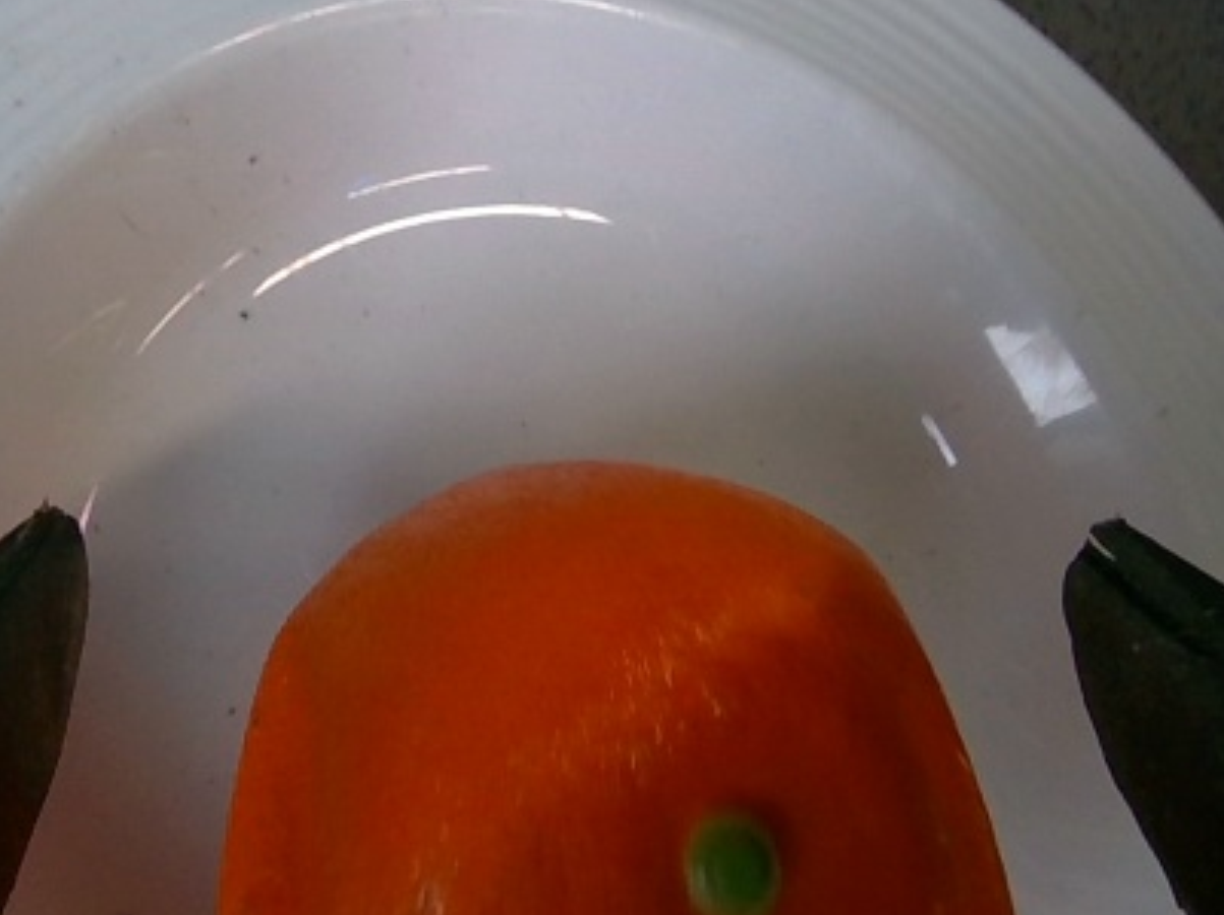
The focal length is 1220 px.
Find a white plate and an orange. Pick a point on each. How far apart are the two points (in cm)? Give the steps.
White plate: at (285, 166), depth ≈ 15.1 cm
Orange: at (602, 739), depth ≈ 8.3 cm
Offset across the image ≈ 5.6 cm
Depth offset = 15.1 − 8.3 = 6.8 cm
Total distance = √(offset across the image² + depth offset²) = √(5.6² + 6.8²) = 8.8 cm
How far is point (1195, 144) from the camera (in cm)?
22.5
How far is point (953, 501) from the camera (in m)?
0.16
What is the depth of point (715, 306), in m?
0.17
